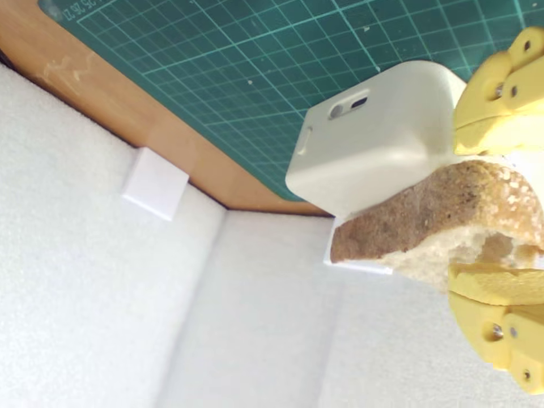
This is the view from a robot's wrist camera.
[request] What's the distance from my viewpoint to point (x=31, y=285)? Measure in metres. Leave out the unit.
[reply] 0.39
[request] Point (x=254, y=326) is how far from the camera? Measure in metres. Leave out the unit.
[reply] 0.49
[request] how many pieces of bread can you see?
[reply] there's one piece of bread.
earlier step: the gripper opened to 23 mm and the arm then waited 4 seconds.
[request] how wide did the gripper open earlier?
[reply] 23 mm
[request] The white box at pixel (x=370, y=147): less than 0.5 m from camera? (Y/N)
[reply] Y
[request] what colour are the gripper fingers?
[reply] yellow
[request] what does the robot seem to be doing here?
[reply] handling a piece of bread by a toaster
